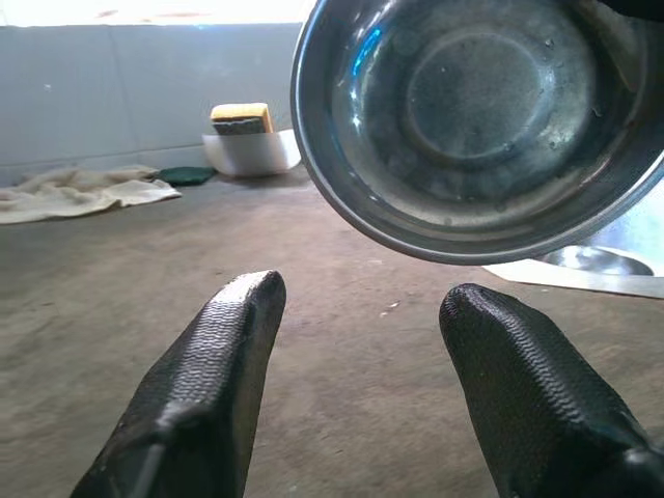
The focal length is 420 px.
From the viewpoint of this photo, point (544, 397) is 0.06 metres away.
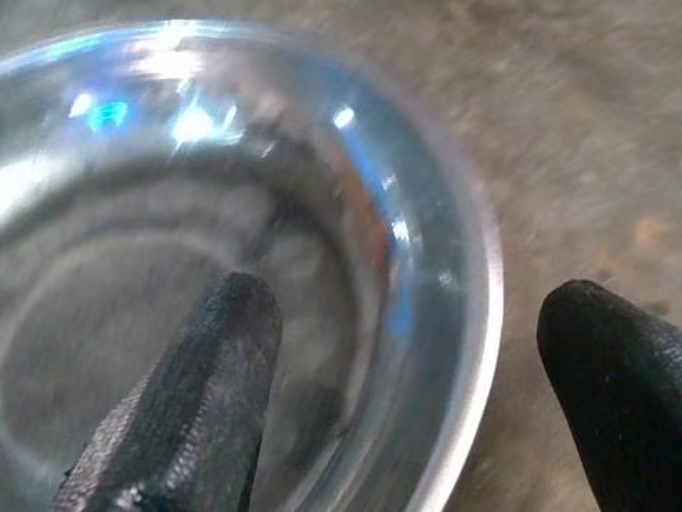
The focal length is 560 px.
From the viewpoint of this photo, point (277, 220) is 0.15 metres away.
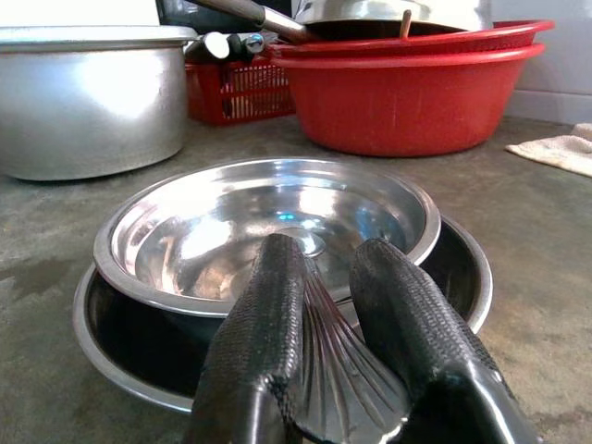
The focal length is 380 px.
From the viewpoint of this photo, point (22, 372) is 0.15 metres away.
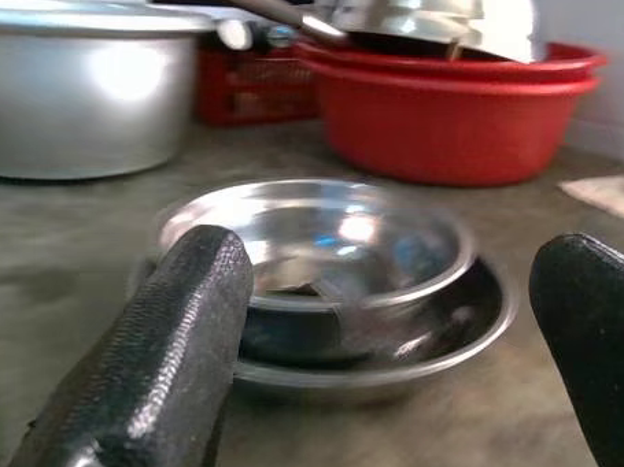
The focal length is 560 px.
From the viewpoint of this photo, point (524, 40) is 0.43 metres away.
